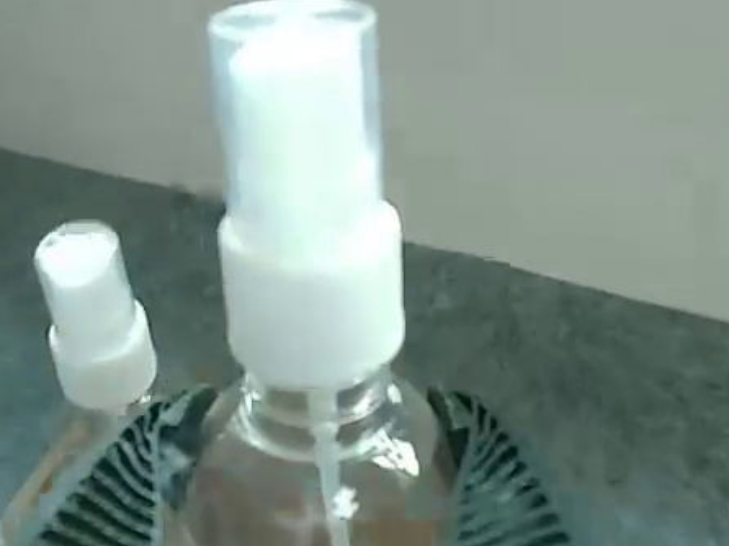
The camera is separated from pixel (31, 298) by 0.344 meters.
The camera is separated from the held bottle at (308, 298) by 0.091 meters.
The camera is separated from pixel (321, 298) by 0.091 meters.
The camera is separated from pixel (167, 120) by 0.387 meters.
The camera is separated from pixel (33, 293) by 0.347 meters.
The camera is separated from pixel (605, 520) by 0.276 meters.
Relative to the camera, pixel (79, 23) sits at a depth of 0.367 meters.
